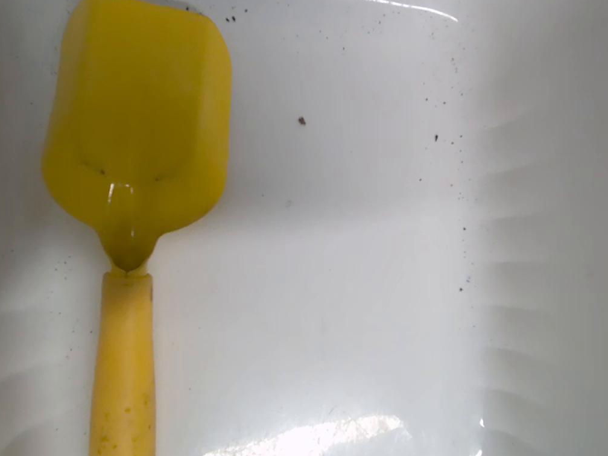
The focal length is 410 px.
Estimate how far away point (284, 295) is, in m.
0.19
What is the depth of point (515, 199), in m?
0.20
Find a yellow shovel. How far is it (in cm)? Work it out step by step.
Pixel: (137, 134)
Edge pixels: (89, 438), (160, 6)
Span in the image = √((160 − 89)² + (438 − 6)²) = 438 px
Real span ≈ 14.9 cm
Depth = focal length × real span ÷ span in the image = 410 × 14.9 ÷ 438 = 13.9 cm
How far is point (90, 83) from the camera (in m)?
0.14
